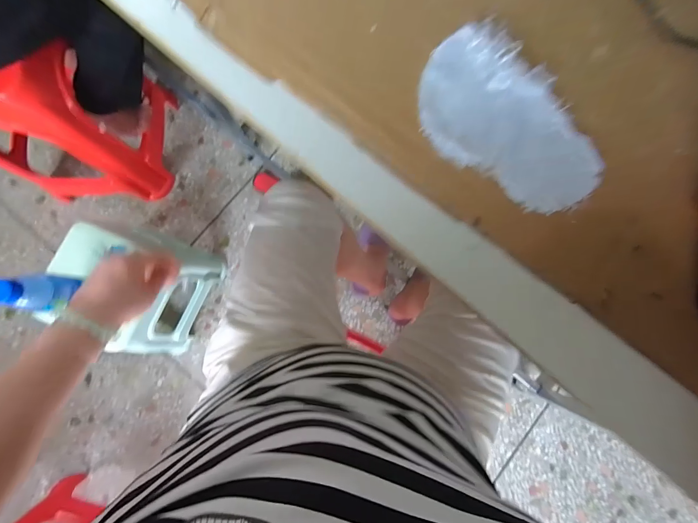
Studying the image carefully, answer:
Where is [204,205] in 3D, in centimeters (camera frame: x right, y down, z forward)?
(-46.5, -17.9, 103.4)

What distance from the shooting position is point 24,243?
1001 mm

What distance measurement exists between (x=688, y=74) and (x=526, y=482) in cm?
109.0

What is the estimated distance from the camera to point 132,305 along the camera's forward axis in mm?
347

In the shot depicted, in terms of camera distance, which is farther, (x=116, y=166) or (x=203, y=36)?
(x=116, y=166)

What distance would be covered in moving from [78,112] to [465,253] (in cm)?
91.3

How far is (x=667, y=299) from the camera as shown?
8.74 inches

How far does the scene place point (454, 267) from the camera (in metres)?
0.226

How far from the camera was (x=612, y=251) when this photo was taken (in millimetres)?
231

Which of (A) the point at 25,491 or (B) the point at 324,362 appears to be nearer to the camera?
(B) the point at 324,362

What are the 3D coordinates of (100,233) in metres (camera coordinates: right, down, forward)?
(-0.581, -0.065, 0.750)

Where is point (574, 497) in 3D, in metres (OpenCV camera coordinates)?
(0.660, 0.694, 0.942)

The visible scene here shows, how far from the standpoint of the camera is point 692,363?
225 millimetres

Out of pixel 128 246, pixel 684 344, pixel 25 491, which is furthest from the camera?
pixel 25 491

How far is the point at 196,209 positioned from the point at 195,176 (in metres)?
0.112

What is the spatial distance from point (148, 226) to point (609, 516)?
5.401 ft

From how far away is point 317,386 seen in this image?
257mm

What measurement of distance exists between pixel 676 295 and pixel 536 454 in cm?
97.6

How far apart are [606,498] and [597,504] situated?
1.27 inches

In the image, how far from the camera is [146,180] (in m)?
0.970

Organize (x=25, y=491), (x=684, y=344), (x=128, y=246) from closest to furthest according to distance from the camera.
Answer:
(x=684, y=344)
(x=128, y=246)
(x=25, y=491)

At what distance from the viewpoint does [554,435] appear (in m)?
0.953
